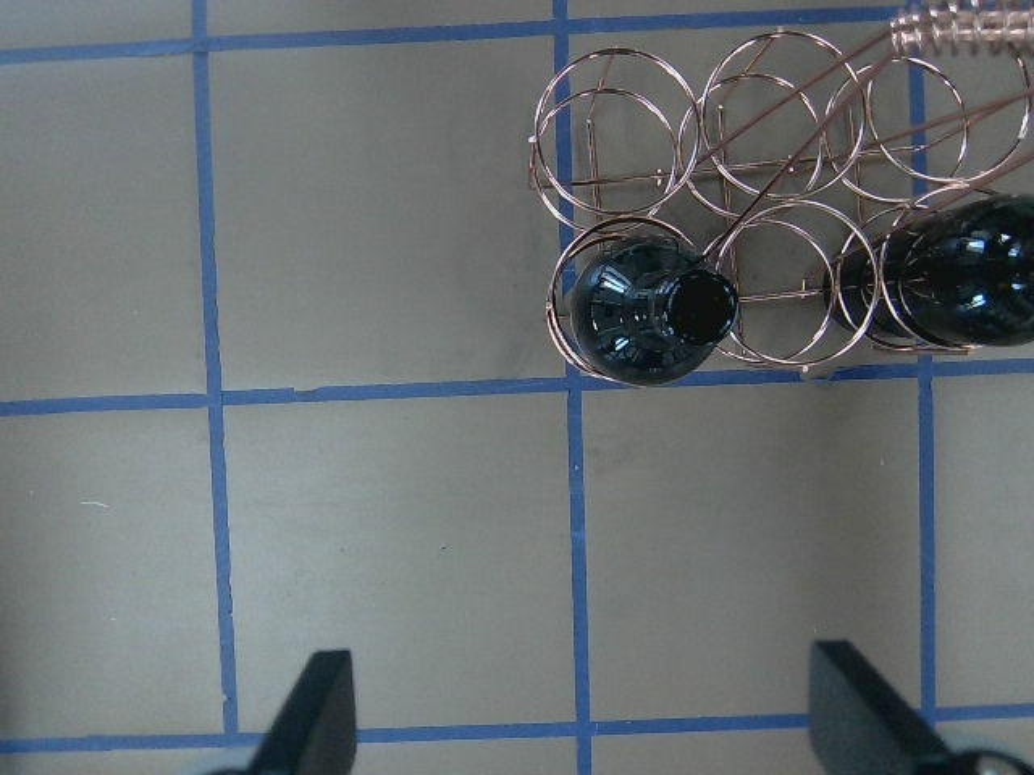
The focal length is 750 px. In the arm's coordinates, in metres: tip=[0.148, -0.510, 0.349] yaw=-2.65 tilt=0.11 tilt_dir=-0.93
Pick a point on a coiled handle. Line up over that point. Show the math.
Coiled handle: pixel (1004, 28)
Going straight down, the gripper lands at: (550, 481)
Error right in the picture ≈ 0.110 m
Error up in the picture ≈ 0.146 m
Picture right, in the arm's axes = (cos(yaw), sin(yaw)) = (cos(-2.65), sin(-2.65)) = (-0.882, -0.472)
Picture up, in the arm's axes = (-sin(yaw), cos(yaw)) = (0.472, -0.882)
Move = error right × picture right + error up × picture up = 0.110 × (-0.882, -0.472) + 0.146 × (0.472, -0.882) = (-0.028, -0.181) m
Goal = tip + move = (0.148, -0.510) + (-0.028, -0.181) = (0.120, -0.691) m
Distance to move = √((-0.028)² + (-0.181)²) = 0.183 m
Lined up already (within 0.02 m)? 0.183 ≥ 0.02, so no
